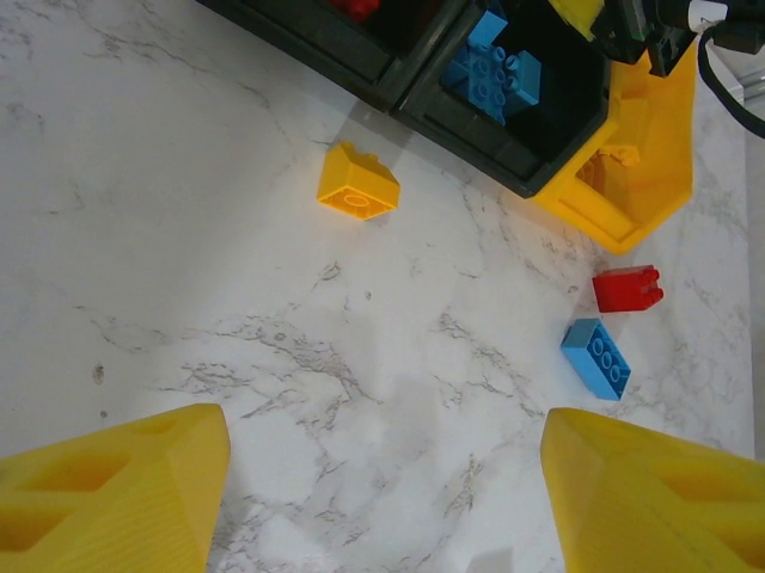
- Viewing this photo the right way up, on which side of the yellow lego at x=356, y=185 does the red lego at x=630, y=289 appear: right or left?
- Right.
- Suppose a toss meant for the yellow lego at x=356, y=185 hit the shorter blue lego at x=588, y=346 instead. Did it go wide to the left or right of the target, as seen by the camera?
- Right.
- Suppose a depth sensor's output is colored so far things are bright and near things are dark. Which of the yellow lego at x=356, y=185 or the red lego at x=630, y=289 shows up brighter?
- The red lego.
